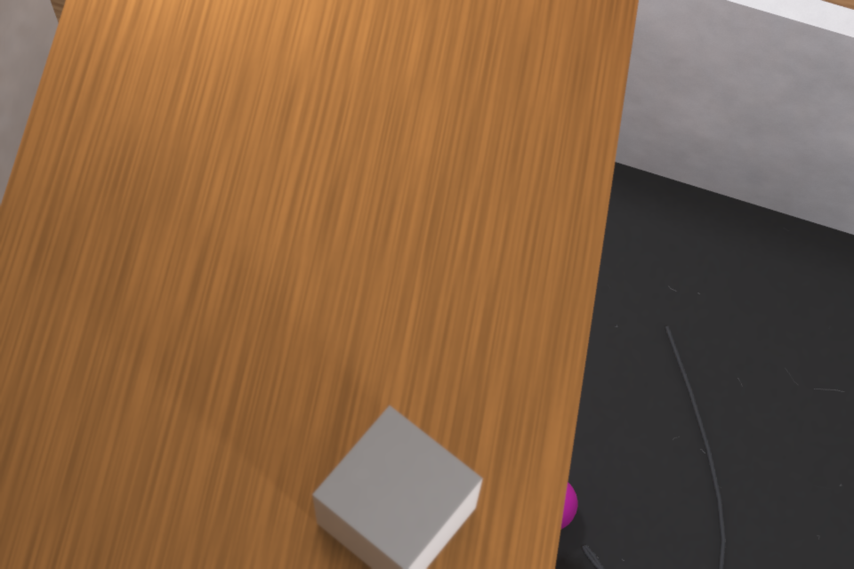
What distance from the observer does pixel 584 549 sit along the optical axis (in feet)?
3.554

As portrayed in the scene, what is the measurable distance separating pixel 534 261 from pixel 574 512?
2.060ft

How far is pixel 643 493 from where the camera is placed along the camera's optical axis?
110.3 centimetres

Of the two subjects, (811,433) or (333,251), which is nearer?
(333,251)

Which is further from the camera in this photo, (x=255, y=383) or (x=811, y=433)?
(x=811, y=433)

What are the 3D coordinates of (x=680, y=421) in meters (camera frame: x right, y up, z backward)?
(0.187, -0.101, -1.125)

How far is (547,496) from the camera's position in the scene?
0.439 metres

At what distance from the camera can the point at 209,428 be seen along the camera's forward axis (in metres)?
0.444

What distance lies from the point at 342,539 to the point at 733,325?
774 millimetres

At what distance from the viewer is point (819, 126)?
106.7cm

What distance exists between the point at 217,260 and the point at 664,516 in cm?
69.7

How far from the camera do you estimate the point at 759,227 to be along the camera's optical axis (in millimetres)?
1187

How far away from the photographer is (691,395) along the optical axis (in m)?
1.130

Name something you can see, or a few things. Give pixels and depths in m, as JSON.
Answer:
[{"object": "cube", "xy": [396, 496], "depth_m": 0.405}]

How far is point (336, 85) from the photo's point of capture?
0.489 m

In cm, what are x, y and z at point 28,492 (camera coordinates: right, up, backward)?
(-11.4, -5.9, -43.6)

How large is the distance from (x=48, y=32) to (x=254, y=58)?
2.937 ft

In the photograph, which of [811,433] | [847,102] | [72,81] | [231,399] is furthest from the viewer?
[811,433]
